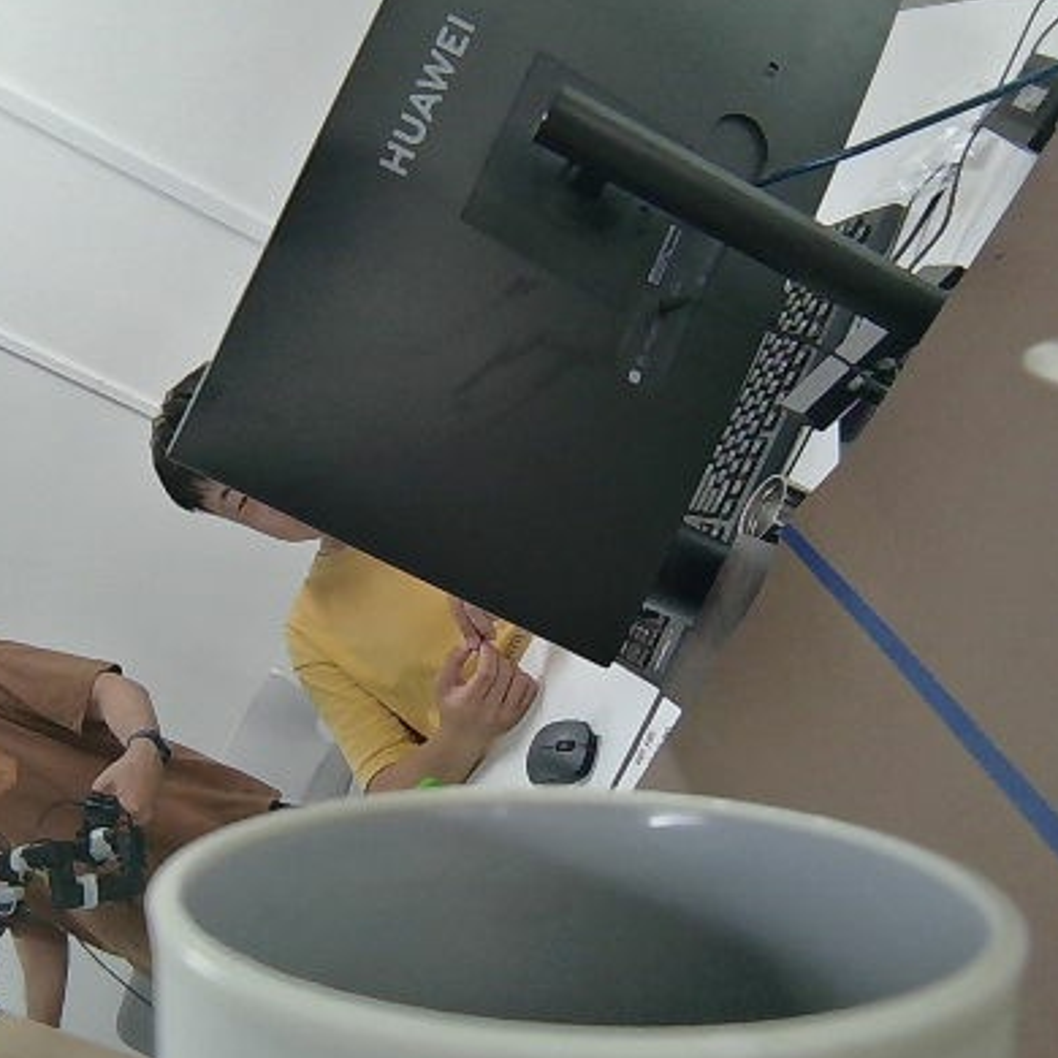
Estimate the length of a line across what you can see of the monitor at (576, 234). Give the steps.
Physical span ≈ 31.1 cm
Endpoints: (327, 119), (765, 322)
Apparent span = √((765 − 327)² + (322 − 119)²) = 483 px
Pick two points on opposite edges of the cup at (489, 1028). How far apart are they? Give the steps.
Physical span ≈ 8.1 cm
Endpoints: (158, 1028), (1013, 1028)
Apparent span = 1013 − 158 = 855 px
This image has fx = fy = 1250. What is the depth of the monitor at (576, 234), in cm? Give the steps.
Distance from the camera = focal length × physical span / apparent span = 1250 × 31.1 / 483 = 80.5 cm
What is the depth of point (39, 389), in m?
2.585
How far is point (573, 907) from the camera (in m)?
0.181
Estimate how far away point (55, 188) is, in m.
2.454
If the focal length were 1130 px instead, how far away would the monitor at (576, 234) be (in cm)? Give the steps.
Distance from the camera = focal length × physical span / apparent span = 1130 × 31.1 / 483 = 72.8 cm
